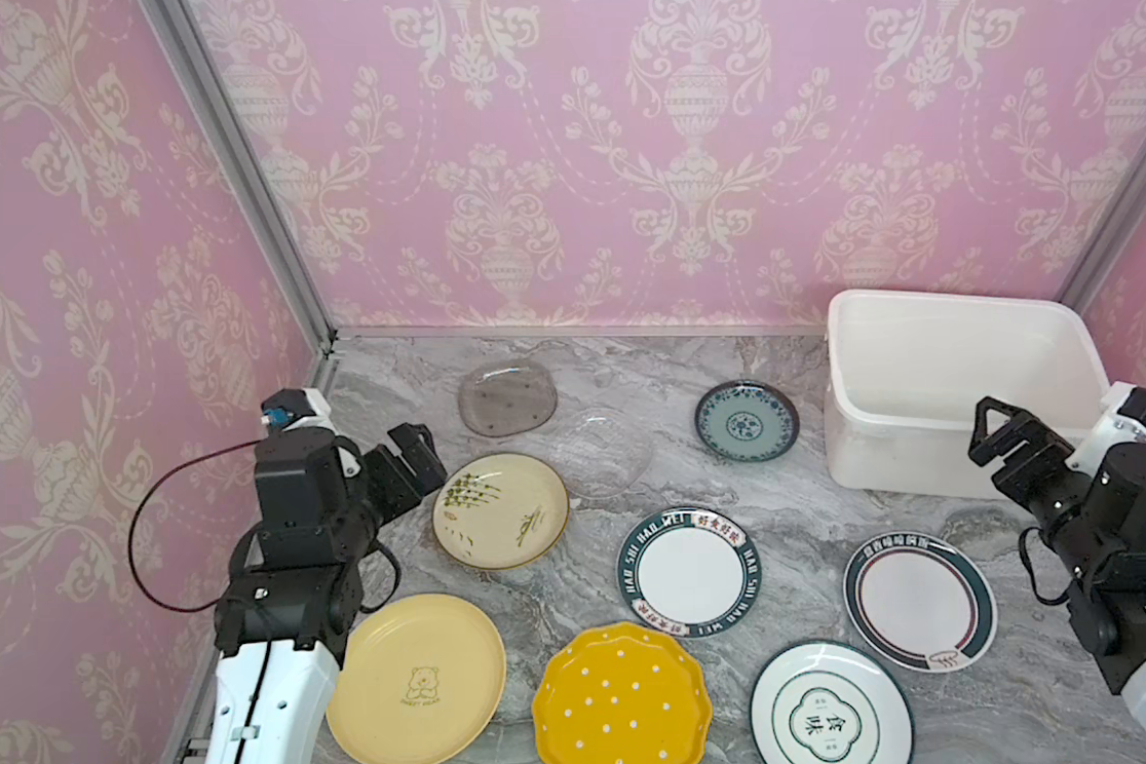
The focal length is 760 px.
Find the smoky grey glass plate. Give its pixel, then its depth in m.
(500, 399), 1.151 m
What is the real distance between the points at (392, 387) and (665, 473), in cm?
44.7
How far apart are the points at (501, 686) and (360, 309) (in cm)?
68.4
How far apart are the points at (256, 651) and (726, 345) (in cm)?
86.7
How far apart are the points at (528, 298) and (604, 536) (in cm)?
42.7
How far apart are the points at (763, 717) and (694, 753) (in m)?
0.087
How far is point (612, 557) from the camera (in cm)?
97.1
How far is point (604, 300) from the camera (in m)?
1.225
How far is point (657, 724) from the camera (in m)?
0.842
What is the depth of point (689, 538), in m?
0.995
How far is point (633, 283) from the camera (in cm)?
120.6
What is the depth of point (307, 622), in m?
0.505
